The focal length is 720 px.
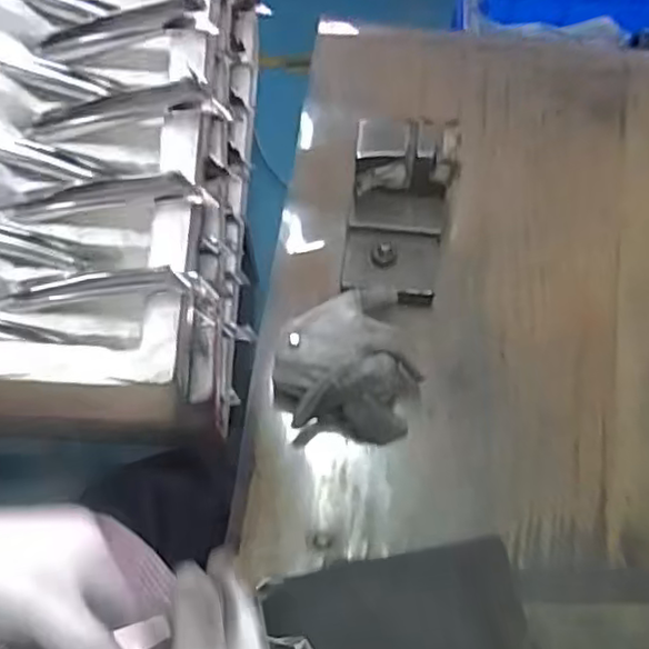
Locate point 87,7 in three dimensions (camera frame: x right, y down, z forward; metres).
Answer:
(-0.184, -0.239, 0.578)

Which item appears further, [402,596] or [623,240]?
[623,240]

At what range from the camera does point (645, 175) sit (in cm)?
55.9

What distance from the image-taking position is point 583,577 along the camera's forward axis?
440 mm

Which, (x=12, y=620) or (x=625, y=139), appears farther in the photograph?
(x=625, y=139)

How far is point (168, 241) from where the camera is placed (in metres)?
0.510

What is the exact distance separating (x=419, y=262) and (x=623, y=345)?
146 millimetres

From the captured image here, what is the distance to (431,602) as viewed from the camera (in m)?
0.421

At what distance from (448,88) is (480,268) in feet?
0.468

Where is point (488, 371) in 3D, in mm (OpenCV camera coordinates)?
(108, 35, 495)

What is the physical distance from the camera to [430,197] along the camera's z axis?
0.508 m

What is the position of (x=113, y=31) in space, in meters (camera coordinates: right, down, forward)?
(-0.158, -0.212, 0.556)

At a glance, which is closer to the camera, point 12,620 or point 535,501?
point 12,620

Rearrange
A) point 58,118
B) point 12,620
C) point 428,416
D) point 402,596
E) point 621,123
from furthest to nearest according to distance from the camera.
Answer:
1. point 621,123
2. point 58,118
3. point 428,416
4. point 402,596
5. point 12,620

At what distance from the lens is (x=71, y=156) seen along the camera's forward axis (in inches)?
21.07

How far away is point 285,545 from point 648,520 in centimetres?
22.7

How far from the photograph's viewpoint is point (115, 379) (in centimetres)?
43.7

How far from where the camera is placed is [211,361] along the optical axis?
0.581 m

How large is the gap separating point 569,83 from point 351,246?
0.746 ft

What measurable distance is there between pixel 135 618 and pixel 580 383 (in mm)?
329

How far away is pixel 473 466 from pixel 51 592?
0.946ft

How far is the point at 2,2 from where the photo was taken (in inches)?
22.03

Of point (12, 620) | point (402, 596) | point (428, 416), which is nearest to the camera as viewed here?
point (12, 620)
